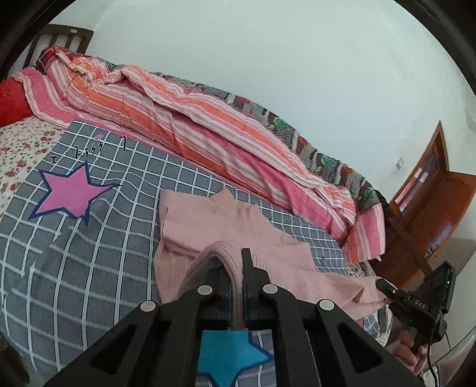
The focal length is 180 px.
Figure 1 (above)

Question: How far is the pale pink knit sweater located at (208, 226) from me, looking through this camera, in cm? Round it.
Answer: 35

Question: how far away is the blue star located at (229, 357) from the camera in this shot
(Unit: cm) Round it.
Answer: 19

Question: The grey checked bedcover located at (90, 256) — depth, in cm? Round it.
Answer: 18

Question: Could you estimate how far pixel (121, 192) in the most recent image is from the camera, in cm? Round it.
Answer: 29

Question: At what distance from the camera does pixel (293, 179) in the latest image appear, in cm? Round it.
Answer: 60

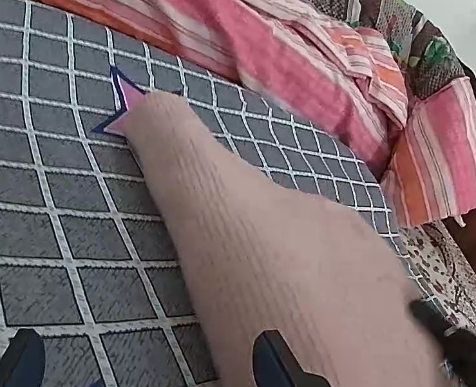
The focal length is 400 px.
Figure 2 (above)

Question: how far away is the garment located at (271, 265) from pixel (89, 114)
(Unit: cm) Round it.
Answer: 19

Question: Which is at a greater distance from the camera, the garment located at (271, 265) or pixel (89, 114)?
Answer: pixel (89, 114)

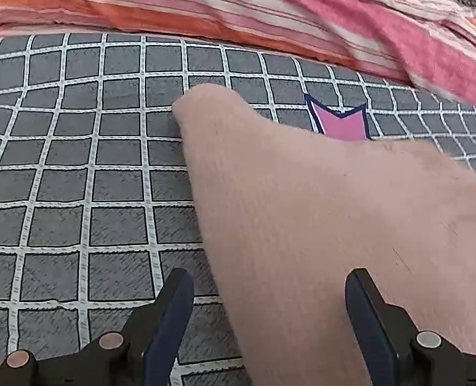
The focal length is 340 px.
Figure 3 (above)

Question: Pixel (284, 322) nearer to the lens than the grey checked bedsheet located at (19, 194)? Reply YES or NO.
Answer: YES

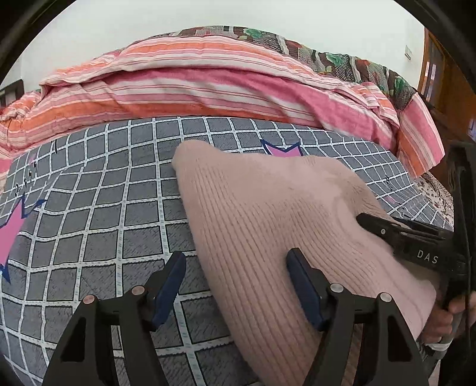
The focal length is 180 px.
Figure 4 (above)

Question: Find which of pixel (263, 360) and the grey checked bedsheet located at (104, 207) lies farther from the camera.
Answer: grey checked bedsheet located at (104, 207)

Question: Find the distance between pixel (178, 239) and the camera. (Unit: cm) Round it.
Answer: 15

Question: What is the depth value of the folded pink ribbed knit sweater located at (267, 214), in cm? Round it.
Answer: 14

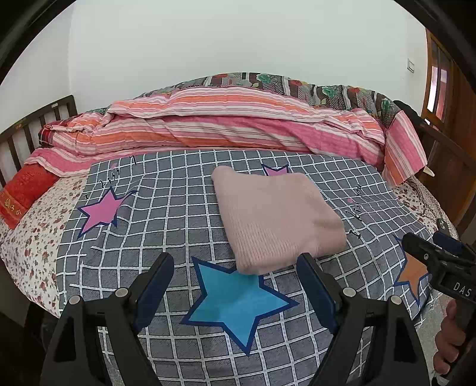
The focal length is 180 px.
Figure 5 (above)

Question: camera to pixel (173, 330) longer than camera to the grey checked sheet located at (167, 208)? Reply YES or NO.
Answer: NO

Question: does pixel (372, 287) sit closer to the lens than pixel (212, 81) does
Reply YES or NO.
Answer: YES

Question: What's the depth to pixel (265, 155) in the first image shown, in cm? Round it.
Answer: 54

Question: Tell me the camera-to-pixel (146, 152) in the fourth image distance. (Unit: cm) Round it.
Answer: 24

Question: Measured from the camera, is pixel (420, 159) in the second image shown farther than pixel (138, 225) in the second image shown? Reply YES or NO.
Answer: YES

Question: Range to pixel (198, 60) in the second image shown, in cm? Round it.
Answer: 47

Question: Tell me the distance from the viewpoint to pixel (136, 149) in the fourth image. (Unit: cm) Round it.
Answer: 24

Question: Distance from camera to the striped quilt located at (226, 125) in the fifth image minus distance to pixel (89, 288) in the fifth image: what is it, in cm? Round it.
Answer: 32

